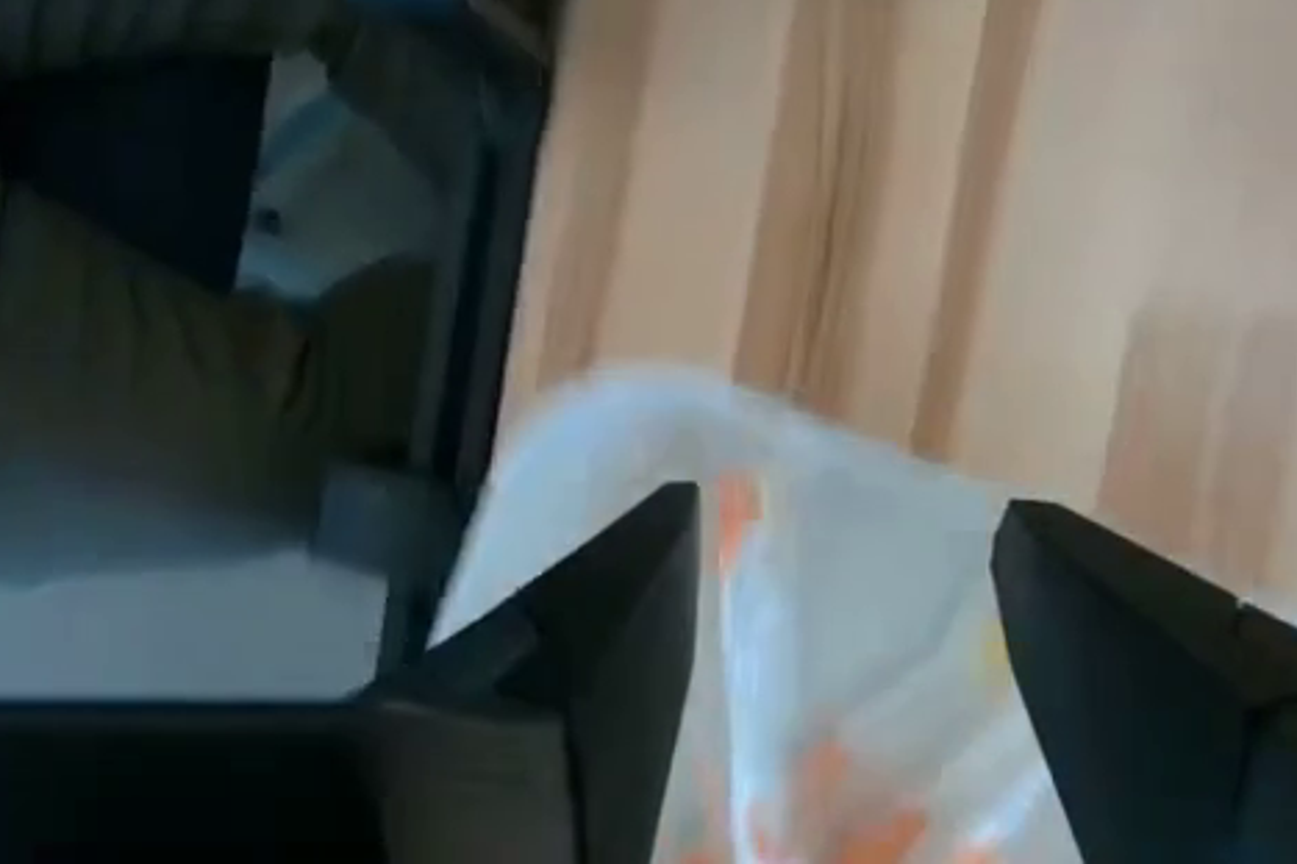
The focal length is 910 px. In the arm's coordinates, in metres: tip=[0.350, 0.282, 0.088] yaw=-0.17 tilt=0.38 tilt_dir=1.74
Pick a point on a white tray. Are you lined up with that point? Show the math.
White tray: pixel (595, 445)
Spot straight below the gripper: (866, 447)
Error right in the picture ≈ -0.064 m
Error up in the picture ≈ -0.001 m
Picture right, in the arm's axes = (cos(yaw), sin(yaw)) = (cos(-0.17), sin(-0.17)) = (0.986, -0.169)
Picture up, in the arm's axes = (-sin(yaw), cos(yaw)) = (0.169, 0.986)
Move = error right * picture right + error up * picture up = -0.064 * (0.986, -0.169) + (-0.001) * (0.169, 0.986) = (-0.063, 0.010) m
Target = tip + move = (0.350, 0.282) + (-0.063, 0.010) = (0.287, 0.292) m
Distance to move = sqrt((-0.063)^2 + 0.010^2) = 0.064 m
Lined up (within 0.02 m)? 0.064 >= 0.02, so no
